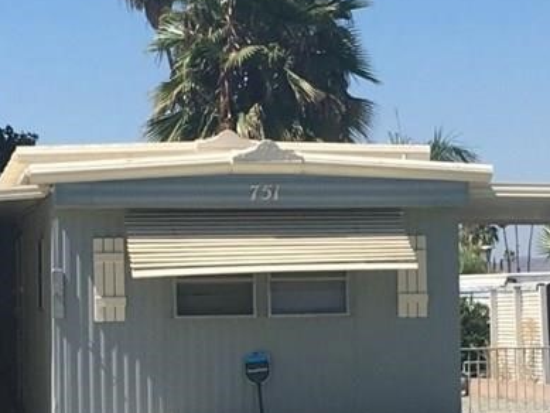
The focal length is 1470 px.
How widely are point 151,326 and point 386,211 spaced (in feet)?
8.00

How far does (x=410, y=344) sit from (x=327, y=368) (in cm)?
84

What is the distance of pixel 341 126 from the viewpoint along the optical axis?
2632 centimetres

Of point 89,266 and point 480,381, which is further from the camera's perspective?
point 480,381

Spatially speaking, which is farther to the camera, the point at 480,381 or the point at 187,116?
the point at 187,116

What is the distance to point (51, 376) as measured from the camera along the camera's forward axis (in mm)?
13286

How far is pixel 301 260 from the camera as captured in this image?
43.6ft

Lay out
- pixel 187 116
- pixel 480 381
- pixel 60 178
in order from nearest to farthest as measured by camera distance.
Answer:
pixel 60 178 → pixel 480 381 → pixel 187 116

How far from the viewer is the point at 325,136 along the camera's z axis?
2603cm

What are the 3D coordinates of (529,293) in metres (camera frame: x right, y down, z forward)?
(4.68, 1.60, 26.87)

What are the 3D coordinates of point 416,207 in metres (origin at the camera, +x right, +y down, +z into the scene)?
(1.33, 0.01, 13.79)

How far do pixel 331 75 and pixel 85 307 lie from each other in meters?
13.7

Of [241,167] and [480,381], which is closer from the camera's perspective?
[241,167]

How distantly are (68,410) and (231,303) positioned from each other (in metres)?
1.79

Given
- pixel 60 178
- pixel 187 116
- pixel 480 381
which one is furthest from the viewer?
pixel 187 116

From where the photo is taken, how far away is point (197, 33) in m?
26.6

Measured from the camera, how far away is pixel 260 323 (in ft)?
44.8

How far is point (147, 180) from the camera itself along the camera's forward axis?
13.2 m

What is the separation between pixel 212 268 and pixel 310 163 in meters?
1.33

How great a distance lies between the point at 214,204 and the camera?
13.4 metres

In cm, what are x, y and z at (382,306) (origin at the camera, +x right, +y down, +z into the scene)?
(102, 94, 1387)

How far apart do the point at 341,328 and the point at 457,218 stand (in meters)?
1.58

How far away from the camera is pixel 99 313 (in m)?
13.3
